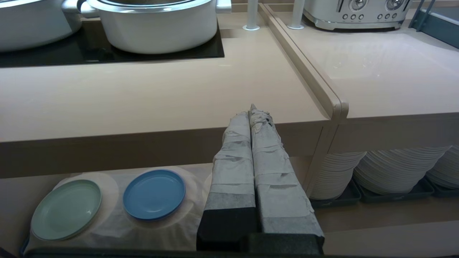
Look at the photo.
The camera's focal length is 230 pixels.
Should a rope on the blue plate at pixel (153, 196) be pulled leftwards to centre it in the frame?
no

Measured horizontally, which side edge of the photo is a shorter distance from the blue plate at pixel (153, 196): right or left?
left

